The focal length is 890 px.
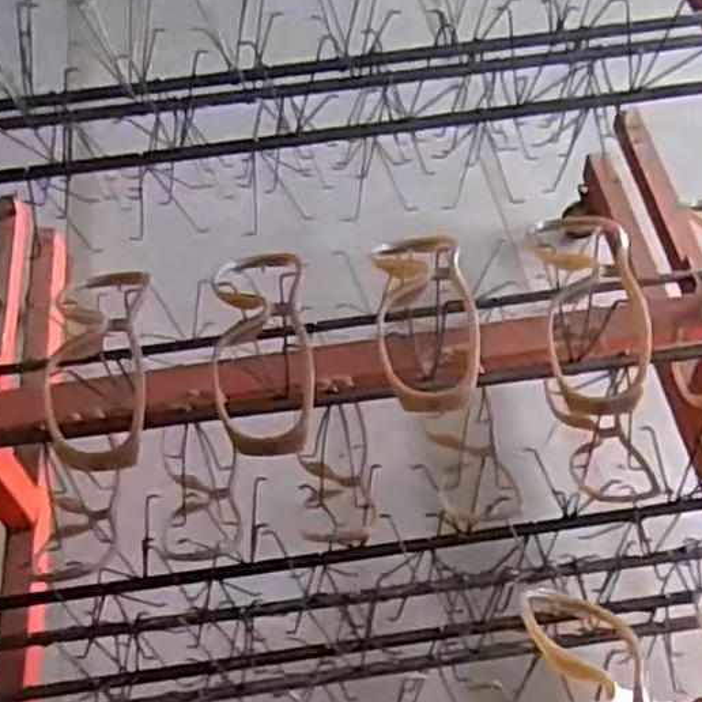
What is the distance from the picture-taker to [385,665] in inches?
27.34

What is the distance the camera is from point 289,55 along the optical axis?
0.721m

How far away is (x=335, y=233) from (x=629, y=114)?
43.3cm

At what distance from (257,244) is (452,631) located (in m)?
0.362

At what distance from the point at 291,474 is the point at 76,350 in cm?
25.0

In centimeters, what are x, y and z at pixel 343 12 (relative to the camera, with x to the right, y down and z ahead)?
(-0.6, -26.8, 72.2)

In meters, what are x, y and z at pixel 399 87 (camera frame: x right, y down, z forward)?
(0.041, -0.223, 0.770)

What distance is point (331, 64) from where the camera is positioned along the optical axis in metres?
0.733

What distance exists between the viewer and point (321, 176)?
0.794m

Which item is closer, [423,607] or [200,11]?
[200,11]

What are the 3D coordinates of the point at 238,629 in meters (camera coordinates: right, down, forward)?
(-0.096, 0.239, 0.752)

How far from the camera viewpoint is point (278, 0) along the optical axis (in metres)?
0.710

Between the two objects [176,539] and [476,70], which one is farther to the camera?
[476,70]

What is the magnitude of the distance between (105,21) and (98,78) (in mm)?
45

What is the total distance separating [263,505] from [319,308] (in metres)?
0.189

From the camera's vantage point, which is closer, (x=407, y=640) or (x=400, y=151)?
(x=407, y=640)

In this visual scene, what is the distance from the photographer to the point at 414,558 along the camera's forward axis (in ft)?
2.497

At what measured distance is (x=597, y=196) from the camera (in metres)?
1.074

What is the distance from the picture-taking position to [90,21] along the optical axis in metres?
0.704

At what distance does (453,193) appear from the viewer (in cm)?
78.4

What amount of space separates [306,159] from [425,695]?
1.558 ft
